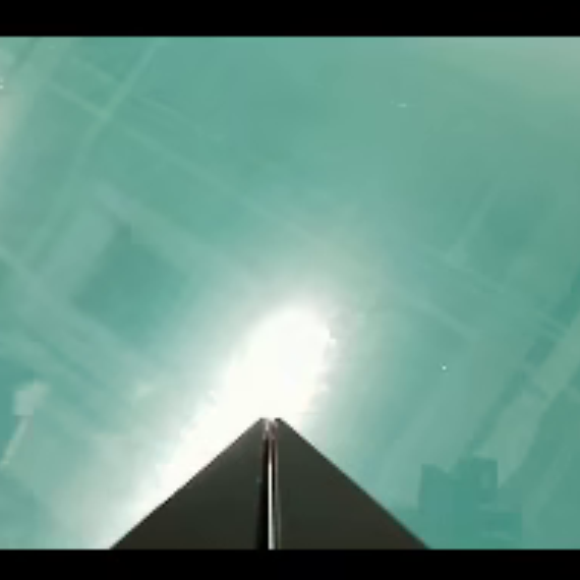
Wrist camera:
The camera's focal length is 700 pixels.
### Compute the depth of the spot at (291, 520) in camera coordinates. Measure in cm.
The depth is 12.1 cm.

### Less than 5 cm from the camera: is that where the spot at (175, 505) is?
No.

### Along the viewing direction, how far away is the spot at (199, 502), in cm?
It's 11.7 cm away.

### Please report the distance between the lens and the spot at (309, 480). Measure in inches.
The depth is 5.0 in.

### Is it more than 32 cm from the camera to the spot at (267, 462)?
No.

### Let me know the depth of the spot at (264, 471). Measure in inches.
It's about 5.5 in away.

